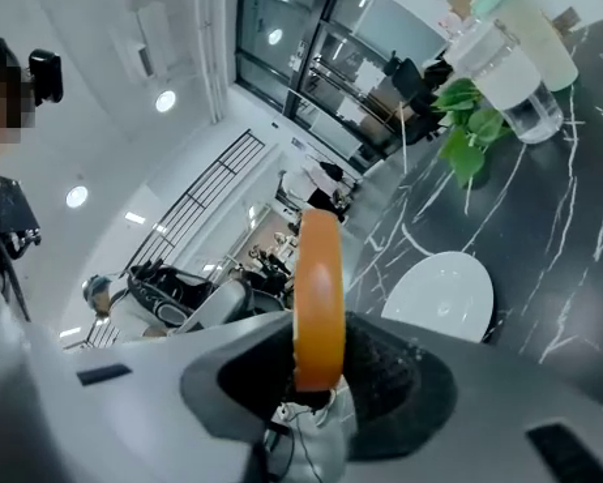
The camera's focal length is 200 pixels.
checking depth order, the point at 210,166 or the point at 478,65 nearer the camera? Reply in plain English. When the point at 210,166 and the point at 478,65 are compared by distance to the camera, the closer is the point at 478,65.
How much further from the lens than the point at 372,285 is the point at 307,86? Reply in plain English. Relative to the camera, the point at 307,86 is deeper than the point at 372,285 by 3.01 m.
Assess if the point at 163,88 is at a larger distance from the camera than the point at 341,39. True or false? True
Distance of the point at 302,122 relative to the point at 210,166? Reply in plain English. The point at 302,122 lies at a distance from the point at 210,166 of about 2.65 m.
does the camera sit more than 3 m from the point at 302,122
True or false? True
